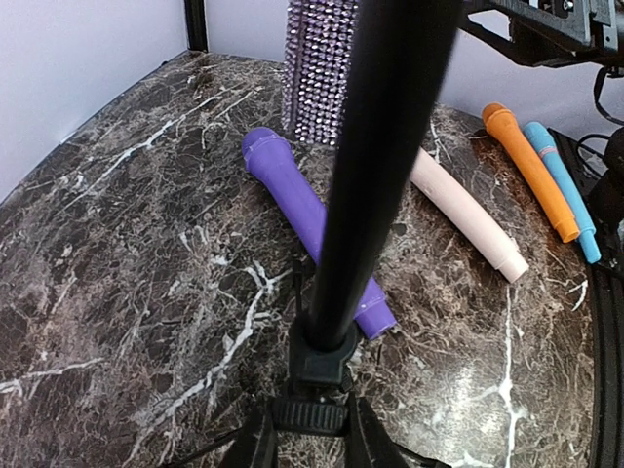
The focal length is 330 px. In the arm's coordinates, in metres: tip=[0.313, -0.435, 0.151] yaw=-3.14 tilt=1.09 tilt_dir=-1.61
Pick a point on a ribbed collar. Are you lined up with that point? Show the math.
Ribbed collar: at (310, 415)
Spot straight below the gripper: (311, 412)
Error right in the picture ≈ -0.001 m
Error up in the picture ≈ -0.003 m
Picture right, in the arm's axes = (cos(yaw), sin(yaw)) = (cos(-3.14), sin(-3.14)) = (-1.000, -0.002)
Picture up, in the arm's axes = (-sin(yaw), cos(yaw)) = (0.002, -1.000)
Move = error right × picture right + error up × picture up = -0.001 × (-1.000, -0.002) + (-0.003) × (0.002, -1.000) = (0.001, 0.003) m
Target = tip + move = (0.313, -0.435) + (0.001, 0.003) = (0.314, -0.432) m
Distance to move = √(0.001² + 0.003²) = 0.003 m
Lined up (within 0.02 m)? 0.003 < 0.02, so yes
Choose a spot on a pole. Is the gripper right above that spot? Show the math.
Pole: at (375, 175)
Spot straight below the gripper: (311, 412)
Error right in the picture ≈ 0.002 m
Error up in the picture ≈ 0.013 m
Picture right, in the arm's axes = (cos(yaw), sin(yaw)) = (cos(-3.14), sin(-3.14)) = (-1.000, -0.002)
Picture up, in the arm's axes = (-sin(yaw), cos(yaw)) = (0.002, -1.000)
Move = error right × picture right + error up × picture up = 0.002 × (-1.000, -0.002) + 0.013 × (0.002, -1.000) = (-0.002, -0.013) m
Target = tip + move = (0.313, -0.435) + (-0.002, -0.013) = (0.311, -0.448) m
Distance to move = √((-0.002)² + (-0.013)²) = 0.013 m
Lined up (within 0.02 m)? 0.013 < 0.02, so yes
